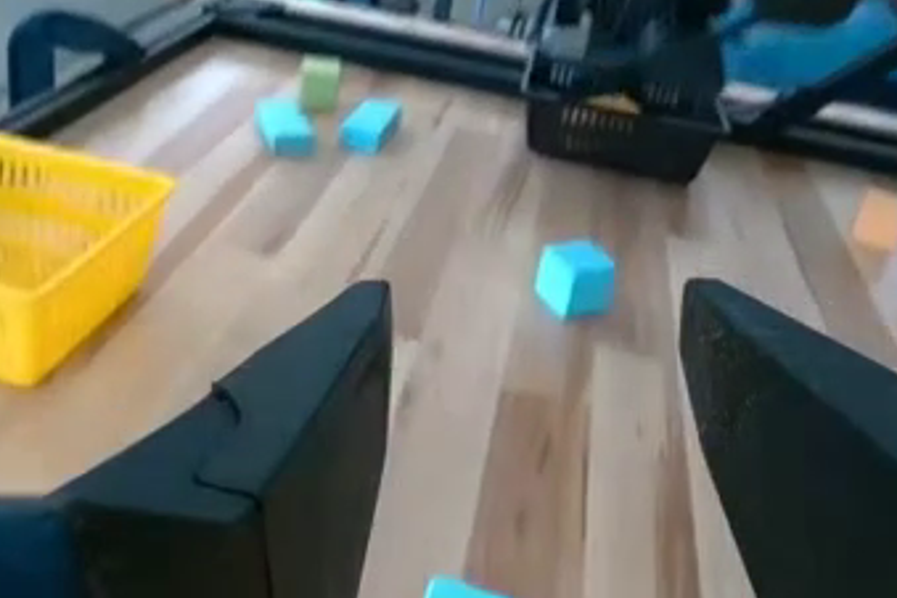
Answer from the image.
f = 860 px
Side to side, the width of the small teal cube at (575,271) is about 0.041 metres.
